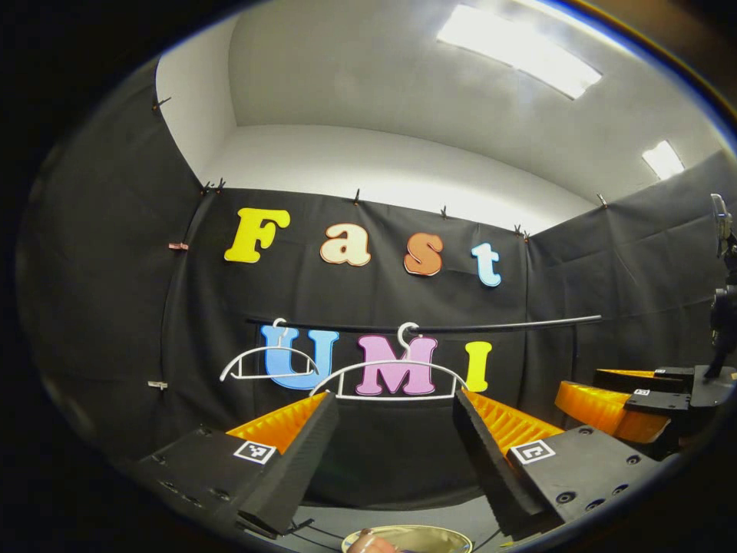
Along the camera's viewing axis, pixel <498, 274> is 114.4 cm out.
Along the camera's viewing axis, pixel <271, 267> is 106.3 cm out.
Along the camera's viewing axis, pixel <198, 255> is 103.9 cm out.
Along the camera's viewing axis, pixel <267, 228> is 113.5 cm out.
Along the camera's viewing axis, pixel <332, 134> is 210.9 cm out.
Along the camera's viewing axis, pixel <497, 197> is 187.9 cm out.
